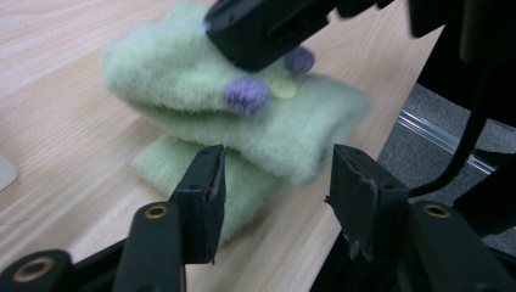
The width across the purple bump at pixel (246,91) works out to 0.016 m.
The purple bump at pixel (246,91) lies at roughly 0.093 m from the camera.
